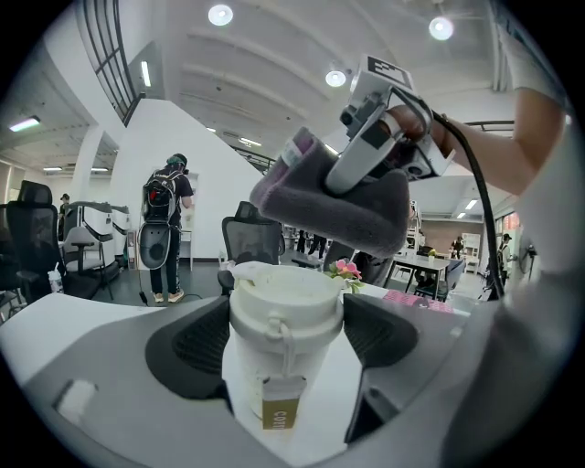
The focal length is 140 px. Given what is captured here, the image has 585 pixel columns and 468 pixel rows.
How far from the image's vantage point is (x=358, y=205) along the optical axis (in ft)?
0.36

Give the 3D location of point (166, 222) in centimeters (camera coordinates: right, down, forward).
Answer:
(-114.2, -8.7, 104.7)

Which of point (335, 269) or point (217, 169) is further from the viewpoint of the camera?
point (217, 169)

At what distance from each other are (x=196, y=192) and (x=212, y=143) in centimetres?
119.4

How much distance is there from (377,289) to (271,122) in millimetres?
7698

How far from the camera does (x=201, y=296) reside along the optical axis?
1477mm

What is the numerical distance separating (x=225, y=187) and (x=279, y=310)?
3.32 metres

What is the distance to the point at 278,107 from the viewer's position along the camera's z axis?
189.43 inches

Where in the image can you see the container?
[281, 352]

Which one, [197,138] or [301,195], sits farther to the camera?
[197,138]

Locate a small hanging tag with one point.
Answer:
(279, 405)

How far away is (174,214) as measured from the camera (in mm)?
1125

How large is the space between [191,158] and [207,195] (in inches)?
33.96

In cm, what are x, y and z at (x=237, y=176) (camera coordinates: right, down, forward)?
(-121.8, -130.8, 304.0)

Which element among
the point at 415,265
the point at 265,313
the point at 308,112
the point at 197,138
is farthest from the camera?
the point at 308,112

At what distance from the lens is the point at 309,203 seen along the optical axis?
0.11 m

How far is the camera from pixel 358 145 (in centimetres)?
9.8

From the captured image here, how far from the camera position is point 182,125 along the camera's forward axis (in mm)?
2091

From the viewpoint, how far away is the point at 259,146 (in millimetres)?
7360
